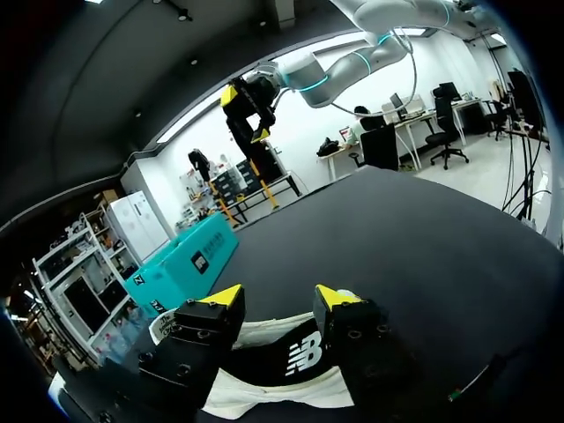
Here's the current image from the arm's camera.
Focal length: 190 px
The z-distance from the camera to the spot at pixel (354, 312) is 0.2 feet.
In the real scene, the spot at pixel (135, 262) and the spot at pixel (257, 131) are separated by 10.0 feet, point to point.
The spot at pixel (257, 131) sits 1.1 feet from the camera.
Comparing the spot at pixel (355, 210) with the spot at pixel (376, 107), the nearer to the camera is the spot at pixel (355, 210).
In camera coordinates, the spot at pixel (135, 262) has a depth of 7.2 feet.
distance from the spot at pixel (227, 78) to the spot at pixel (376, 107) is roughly 8.4 feet
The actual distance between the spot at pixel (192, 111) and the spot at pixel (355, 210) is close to 10.5 feet.
